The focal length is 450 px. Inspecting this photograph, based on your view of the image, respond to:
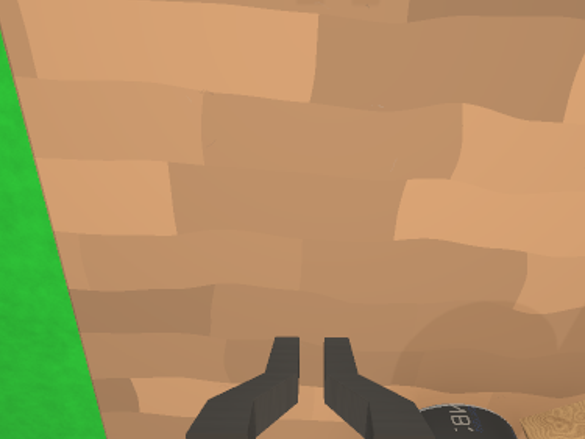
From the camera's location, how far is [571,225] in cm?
19.6

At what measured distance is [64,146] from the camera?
0.626ft

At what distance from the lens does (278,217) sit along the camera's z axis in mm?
201

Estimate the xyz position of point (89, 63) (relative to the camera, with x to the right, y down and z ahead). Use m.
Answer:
(-0.075, -0.058, 0.176)

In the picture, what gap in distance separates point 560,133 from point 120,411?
10.48 inches

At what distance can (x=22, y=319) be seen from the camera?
137.6 cm

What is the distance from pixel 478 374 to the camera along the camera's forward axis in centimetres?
23.7

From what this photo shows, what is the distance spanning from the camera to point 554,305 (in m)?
0.215

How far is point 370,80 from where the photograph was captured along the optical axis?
0.174 metres

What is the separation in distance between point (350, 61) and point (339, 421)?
197mm

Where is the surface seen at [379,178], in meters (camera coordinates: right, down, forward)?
(0.037, -0.017, 0.191)

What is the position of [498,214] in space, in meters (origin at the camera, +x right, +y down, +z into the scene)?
(0.091, -0.002, 0.195)

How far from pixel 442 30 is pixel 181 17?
0.307 ft

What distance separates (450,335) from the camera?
226 mm

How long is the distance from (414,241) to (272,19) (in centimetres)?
10.9

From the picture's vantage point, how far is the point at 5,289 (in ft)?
4.362
